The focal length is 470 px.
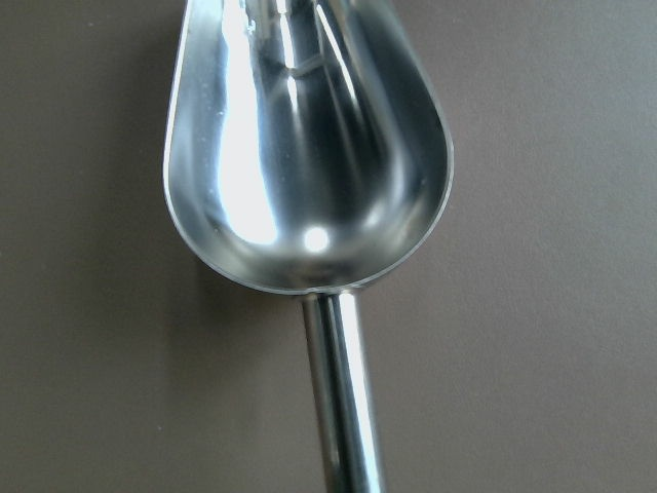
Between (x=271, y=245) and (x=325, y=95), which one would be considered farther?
(x=325, y=95)

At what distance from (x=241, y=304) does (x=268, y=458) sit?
0.06 metres

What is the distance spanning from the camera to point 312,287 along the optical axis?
16.2 centimetres

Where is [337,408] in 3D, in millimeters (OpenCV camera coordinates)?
(3, 56, 162)

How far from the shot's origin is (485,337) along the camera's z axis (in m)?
0.19

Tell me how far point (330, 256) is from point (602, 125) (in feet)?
0.43

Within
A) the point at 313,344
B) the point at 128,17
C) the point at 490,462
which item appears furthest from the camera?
the point at 128,17

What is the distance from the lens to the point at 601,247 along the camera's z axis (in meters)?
0.20

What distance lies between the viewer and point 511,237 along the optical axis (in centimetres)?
19.8

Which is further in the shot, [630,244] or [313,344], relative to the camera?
[630,244]

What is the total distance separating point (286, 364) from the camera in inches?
7.58

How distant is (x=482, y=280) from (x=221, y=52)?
140 mm

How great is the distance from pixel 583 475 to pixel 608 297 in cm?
7.1

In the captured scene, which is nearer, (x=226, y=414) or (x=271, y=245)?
(x=271, y=245)

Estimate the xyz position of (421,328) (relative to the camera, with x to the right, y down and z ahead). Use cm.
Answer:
(3.7, 3.4, 19.4)

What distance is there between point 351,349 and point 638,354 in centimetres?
12.2

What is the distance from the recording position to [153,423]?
0.19 meters

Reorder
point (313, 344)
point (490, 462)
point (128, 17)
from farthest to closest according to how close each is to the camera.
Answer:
point (128, 17)
point (490, 462)
point (313, 344)

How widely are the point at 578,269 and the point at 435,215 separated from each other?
7.9 centimetres

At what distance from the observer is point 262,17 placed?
0.647ft

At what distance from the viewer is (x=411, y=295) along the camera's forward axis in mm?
195

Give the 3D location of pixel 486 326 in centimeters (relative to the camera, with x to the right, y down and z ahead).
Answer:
(6.4, 3.3, 19.4)

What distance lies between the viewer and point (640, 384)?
0.19 metres
